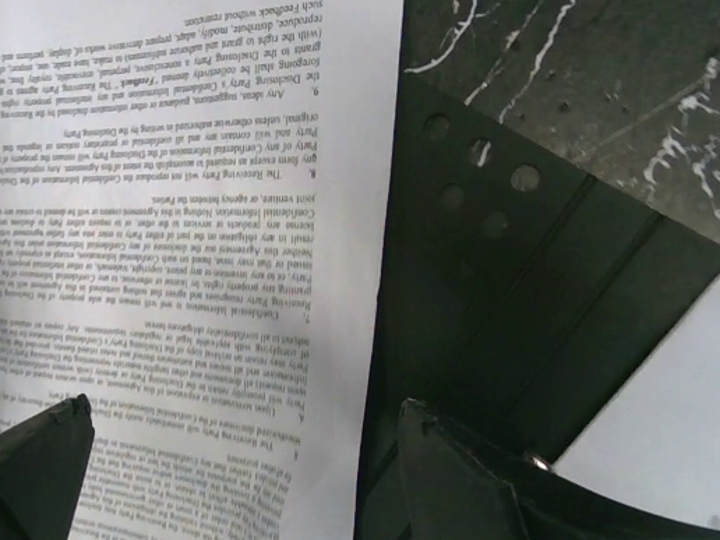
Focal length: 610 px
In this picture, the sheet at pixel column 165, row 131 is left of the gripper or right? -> Left.
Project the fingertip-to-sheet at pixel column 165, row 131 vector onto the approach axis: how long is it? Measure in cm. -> 11.8 cm.
